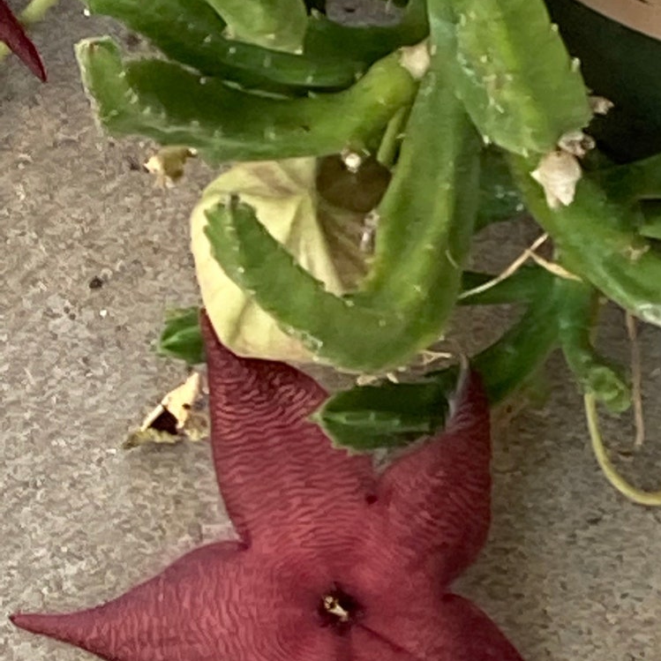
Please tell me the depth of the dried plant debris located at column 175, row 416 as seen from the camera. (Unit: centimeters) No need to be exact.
56 cm.
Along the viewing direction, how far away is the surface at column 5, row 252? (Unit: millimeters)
Roughly 585 mm.
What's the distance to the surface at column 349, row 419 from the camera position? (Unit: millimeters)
482 mm from the camera.
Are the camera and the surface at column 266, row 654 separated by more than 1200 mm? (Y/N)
N
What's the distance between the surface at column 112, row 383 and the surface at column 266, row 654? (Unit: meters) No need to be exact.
Estimated: 0.10 m.
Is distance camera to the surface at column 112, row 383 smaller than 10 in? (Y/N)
N
